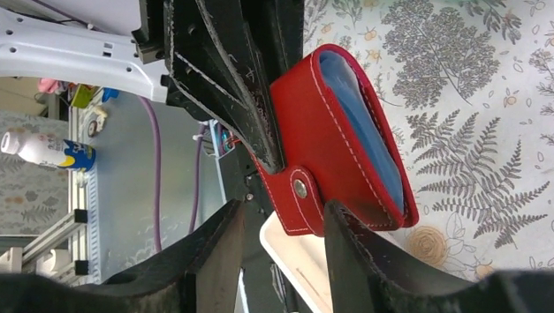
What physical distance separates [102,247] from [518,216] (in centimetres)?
69.0

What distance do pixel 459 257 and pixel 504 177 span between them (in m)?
0.084

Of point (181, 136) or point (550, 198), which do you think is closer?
point (550, 198)

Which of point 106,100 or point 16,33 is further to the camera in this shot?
point 106,100

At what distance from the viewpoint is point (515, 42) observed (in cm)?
35.7

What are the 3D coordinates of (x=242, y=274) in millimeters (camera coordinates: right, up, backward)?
(-44, -153, -493)

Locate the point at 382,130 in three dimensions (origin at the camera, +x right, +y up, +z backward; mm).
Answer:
(40, 10, -145)

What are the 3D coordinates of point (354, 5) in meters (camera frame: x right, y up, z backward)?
(0.100, 0.193, -0.486)

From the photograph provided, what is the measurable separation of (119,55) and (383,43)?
29.9cm

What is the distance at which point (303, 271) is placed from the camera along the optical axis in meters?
0.401

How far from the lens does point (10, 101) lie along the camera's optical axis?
235.1 centimetres

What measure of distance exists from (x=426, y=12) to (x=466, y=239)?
0.818ft

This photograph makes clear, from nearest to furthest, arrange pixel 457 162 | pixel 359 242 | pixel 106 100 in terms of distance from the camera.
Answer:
pixel 359 242, pixel 457 162, pixel 106 100

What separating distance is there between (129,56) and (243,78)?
0.987 feet

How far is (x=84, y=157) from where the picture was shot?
79.7cm

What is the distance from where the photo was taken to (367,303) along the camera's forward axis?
0.218 ft

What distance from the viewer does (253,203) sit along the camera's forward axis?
51.3 cm

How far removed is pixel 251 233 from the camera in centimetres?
50.2

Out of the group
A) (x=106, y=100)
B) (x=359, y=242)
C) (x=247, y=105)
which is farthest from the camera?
(x=106, y=100)

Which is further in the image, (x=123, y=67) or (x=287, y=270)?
(x=123, y=67)

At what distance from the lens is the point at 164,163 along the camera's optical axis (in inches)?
25.97

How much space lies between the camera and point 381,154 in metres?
0.143

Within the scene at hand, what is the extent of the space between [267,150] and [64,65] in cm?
32.2
